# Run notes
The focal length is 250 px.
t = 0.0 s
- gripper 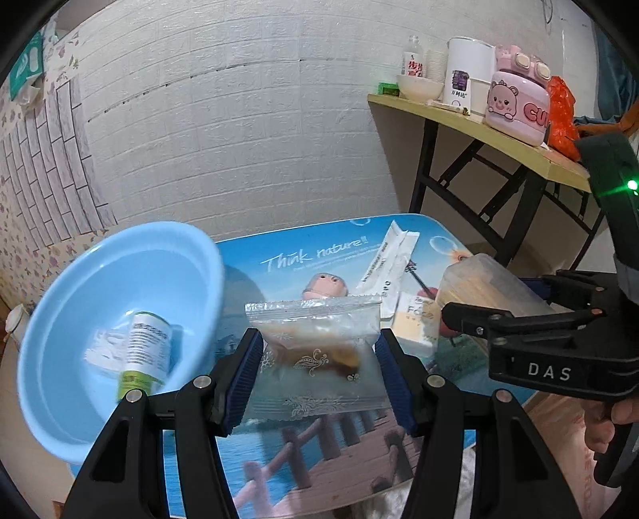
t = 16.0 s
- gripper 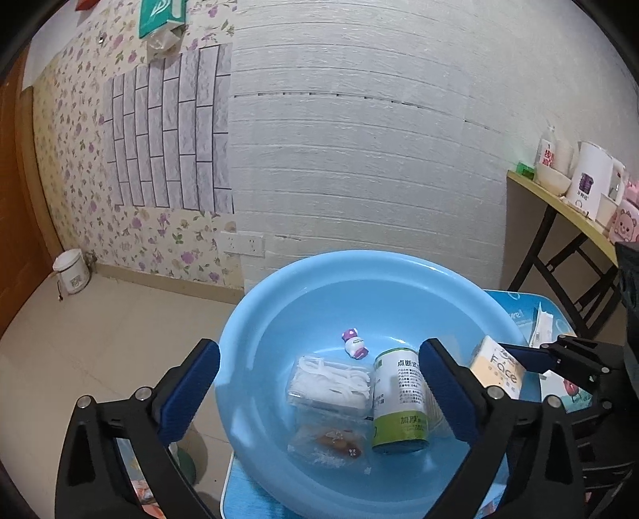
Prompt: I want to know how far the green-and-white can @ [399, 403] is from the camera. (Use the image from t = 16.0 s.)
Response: 17 cm

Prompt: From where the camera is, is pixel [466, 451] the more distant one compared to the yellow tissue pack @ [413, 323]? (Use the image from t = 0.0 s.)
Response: Nope

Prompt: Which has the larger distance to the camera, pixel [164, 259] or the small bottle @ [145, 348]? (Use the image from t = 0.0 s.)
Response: Pixel [164, 259]

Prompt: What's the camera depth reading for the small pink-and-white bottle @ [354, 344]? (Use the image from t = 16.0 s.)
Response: 25 cm

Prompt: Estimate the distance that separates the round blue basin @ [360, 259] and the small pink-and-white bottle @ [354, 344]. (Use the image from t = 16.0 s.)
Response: 9 cm

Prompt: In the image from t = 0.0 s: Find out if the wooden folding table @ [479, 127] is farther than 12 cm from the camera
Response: Yep

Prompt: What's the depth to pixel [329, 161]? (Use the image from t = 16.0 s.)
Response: 67 cm

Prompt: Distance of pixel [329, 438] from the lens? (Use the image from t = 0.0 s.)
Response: 16 cm

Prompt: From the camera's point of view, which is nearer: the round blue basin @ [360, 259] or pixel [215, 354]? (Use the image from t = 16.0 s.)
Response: Pixel [215, 354]

